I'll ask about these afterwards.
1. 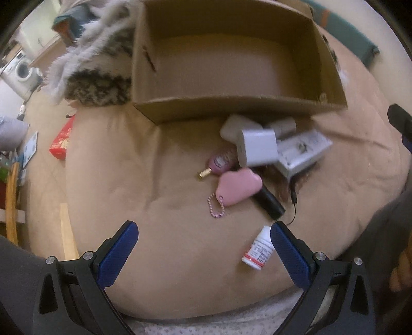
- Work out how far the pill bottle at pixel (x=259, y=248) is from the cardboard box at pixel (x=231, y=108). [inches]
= 6.5
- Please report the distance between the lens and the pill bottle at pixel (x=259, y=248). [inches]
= 6.3
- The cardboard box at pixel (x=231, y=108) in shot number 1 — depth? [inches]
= 6.9
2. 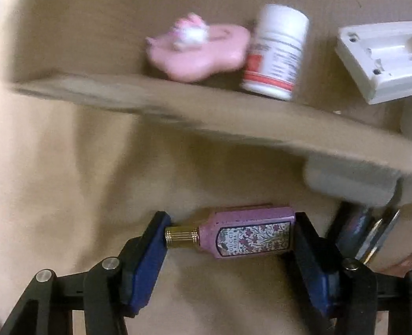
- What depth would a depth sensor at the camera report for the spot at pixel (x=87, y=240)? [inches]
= 4.8
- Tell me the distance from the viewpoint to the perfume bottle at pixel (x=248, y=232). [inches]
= 4.0
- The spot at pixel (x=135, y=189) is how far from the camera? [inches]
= 4.8
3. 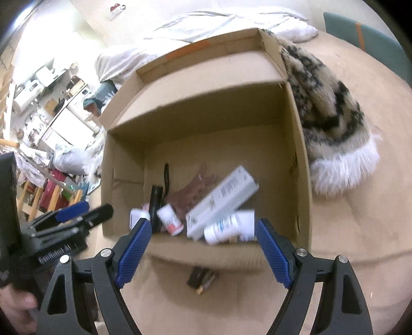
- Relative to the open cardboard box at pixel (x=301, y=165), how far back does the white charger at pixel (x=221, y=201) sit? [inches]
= 3.0
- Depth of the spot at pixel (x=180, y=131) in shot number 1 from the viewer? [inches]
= 8.3
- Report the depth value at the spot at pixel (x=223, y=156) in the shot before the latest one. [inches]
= 4.7
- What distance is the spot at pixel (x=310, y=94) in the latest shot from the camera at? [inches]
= 7.1
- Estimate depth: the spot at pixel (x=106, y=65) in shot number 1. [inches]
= 6.7
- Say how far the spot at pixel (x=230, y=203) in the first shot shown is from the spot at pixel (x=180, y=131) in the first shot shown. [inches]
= 4.5
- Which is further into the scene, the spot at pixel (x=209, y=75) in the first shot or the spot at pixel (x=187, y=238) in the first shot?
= spot at pixel (x=209, y=75) in the first shot
